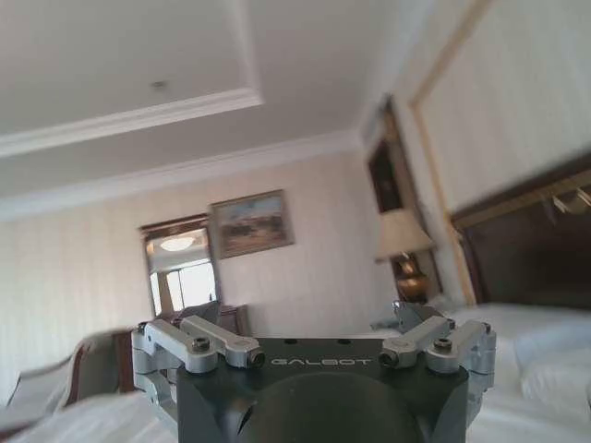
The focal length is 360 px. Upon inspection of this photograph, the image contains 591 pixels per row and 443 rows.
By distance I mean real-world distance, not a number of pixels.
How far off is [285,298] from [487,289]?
84.42 inches

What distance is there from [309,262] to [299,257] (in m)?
0.118

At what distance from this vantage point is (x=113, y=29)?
6.699 feet

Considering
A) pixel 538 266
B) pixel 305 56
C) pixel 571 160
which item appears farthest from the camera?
pixel 305 56

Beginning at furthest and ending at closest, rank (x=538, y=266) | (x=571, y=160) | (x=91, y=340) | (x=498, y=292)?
(x=91, y=340)
(x=498, y=292)
(x=538, y=266)
(x=571, y=160)

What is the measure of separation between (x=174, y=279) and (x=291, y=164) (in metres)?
1.699

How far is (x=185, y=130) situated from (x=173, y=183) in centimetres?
87.9

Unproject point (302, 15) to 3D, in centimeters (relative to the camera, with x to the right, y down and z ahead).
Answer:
(6.3, -122.8, 210.6)

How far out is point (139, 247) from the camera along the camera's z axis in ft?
12.315

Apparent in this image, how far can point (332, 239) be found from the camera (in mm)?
3762

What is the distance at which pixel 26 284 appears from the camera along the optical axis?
368.8 centimetres

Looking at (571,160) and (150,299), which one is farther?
(150,299)

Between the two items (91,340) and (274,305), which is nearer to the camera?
(91,340)

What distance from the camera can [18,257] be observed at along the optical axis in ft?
12.256

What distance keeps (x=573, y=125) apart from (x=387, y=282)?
8.751 ft

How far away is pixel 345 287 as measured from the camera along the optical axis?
144.67 inches

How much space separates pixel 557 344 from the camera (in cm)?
104.8

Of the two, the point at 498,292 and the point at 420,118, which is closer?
the point at 498,292

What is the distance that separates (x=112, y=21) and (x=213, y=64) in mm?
705

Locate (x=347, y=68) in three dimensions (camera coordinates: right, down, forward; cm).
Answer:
(42.7, -119.1, 275.5)

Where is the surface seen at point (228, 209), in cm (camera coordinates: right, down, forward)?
(-66.3, -16.1, 380.9)

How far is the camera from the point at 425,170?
2.401 meters

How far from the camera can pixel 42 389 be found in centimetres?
335.3
